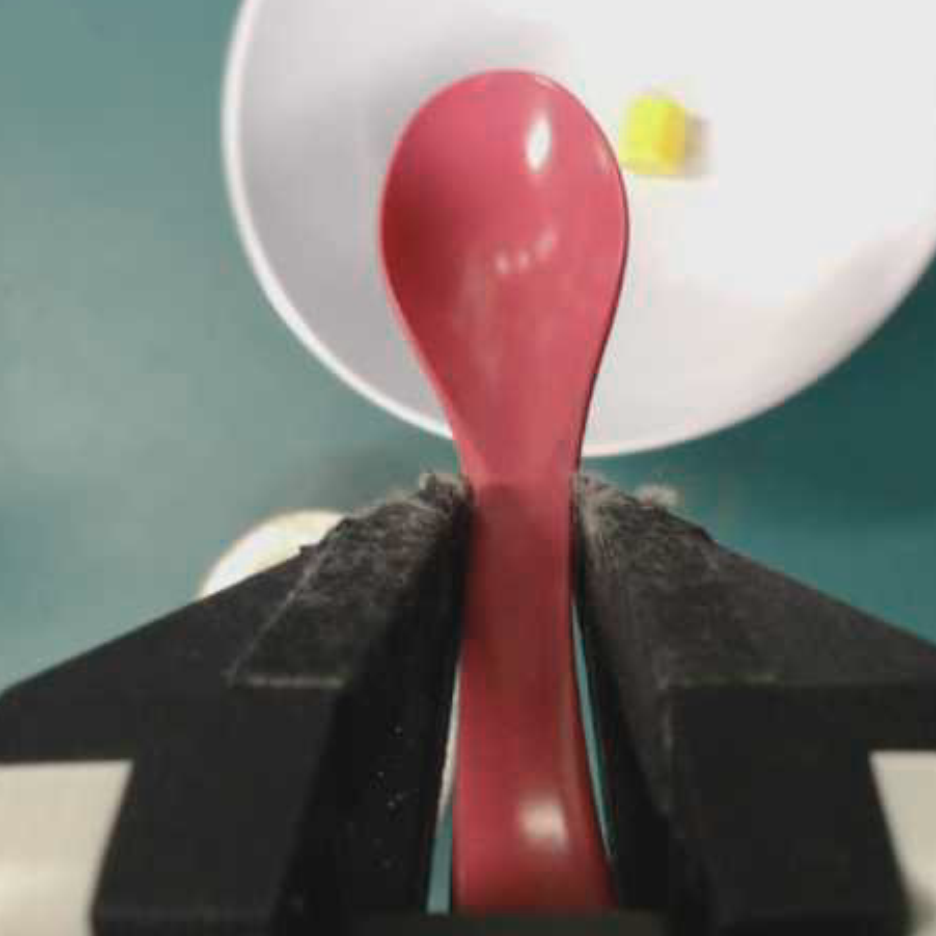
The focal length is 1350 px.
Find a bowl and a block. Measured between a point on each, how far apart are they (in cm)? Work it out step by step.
Bowl: at (824, 254), depth ≈ 28.4 cm
Block: at (652, 133), depth ≈ 29.9 cm
Difference in the image plane ≈ 4.5 cm
Depth difference = 29.9 - 28.4 = 1.5 cm
Distance = √(difference in the image plane² + depth difference²) = √(4.5² + 1.5²) = 4.7 cm
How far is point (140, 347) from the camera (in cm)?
34.9
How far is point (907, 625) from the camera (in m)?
0.297
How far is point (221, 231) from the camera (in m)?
0.349
